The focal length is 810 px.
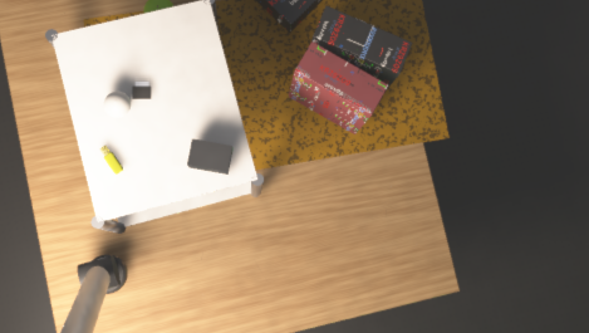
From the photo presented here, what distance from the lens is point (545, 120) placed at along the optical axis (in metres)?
2.254

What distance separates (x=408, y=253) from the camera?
1.584 meters

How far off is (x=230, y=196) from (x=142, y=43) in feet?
1.186

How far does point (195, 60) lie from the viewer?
1357mm

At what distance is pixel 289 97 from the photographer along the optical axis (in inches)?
63.13

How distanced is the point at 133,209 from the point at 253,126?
356 mm

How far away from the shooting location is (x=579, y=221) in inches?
87.62

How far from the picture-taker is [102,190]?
4.342 feet

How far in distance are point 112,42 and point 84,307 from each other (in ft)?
1.436

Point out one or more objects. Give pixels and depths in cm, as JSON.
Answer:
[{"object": "block", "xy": [210, 156], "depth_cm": 129.6}]

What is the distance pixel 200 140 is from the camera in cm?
129.8

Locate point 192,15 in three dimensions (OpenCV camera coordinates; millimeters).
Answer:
(-171, -254, 1366)

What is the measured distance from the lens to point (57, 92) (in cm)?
157.9

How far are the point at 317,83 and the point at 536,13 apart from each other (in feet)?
3.792

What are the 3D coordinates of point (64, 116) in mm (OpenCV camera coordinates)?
(-440, -97, 1575)
